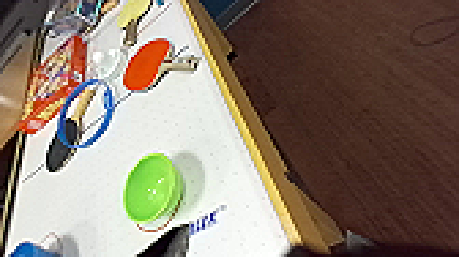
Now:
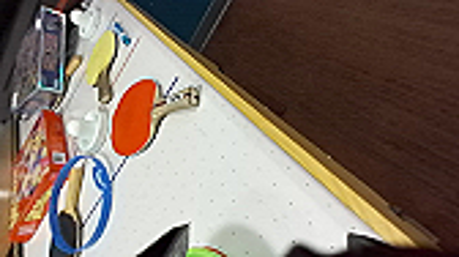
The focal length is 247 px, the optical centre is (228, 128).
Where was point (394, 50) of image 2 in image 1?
[379, 87]
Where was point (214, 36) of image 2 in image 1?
[241, 20]
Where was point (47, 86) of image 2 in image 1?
[82, 14]
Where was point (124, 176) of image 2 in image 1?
[125, 105]
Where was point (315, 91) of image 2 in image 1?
[305, 99]
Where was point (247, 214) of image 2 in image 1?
[197, 148]
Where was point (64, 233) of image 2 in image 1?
[66, 133]
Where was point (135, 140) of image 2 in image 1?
[141, 82]
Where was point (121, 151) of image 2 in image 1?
[129, 86]
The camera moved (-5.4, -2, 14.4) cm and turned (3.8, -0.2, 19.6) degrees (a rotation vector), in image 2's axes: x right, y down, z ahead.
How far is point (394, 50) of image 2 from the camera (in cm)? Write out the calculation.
Match in image 1: (379, 87)
Lens distortion: small
With the camera's turn undone = (379, 87) rotated by (-3.8, 0.2, -19.6) degrees = (358, 56)
Shift in x = 358 − 394 = -36 px
Pixels from centre = 358 − 228 = 130 px
Depth = (focal length × move right − pixels from centre × move ahead) / shift = (247 × (-5.4) − 130 × 14.4) / (-36) = (-1333.8 − 1872) / (-36) = -3205.8 / (-36) = 89.1 cm
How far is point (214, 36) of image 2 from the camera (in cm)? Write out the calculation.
Match in image 1: (241, 20)
Lens distortion: small
With the camera's turn undone = (241, 20) rotated by (-3.8, 0.2, -19.6) degrees = (208, 40)
Shift in x = 208 − 214 = -6 px, too small to triangulate
Estimated depth ≈ 165.3 cm
